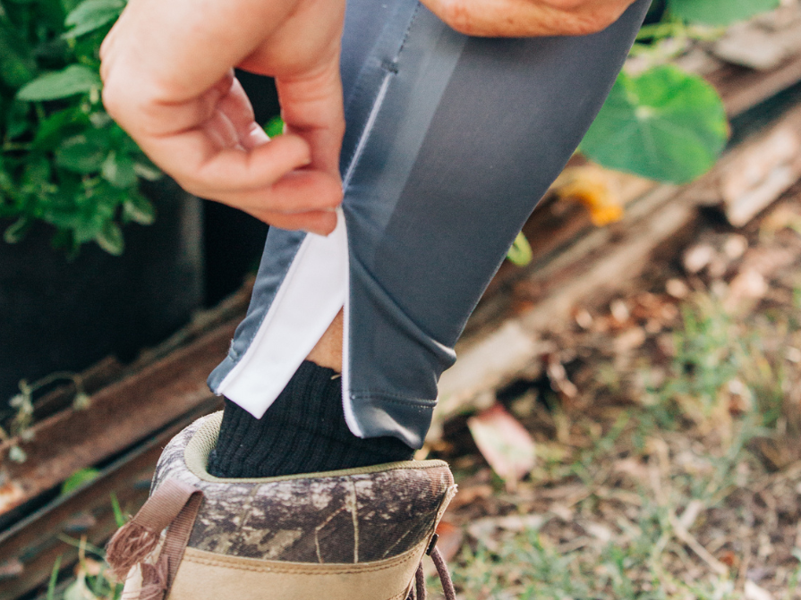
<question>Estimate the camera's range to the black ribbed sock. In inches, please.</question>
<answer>26.8</answer>
